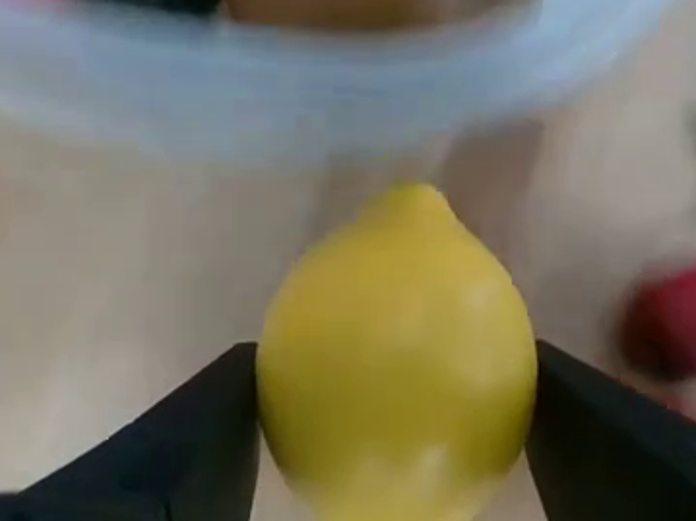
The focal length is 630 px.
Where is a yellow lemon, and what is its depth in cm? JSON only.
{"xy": [396, 378], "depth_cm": 8.0}
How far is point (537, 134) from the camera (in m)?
0.124
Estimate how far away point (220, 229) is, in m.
0.125
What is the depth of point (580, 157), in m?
0.123
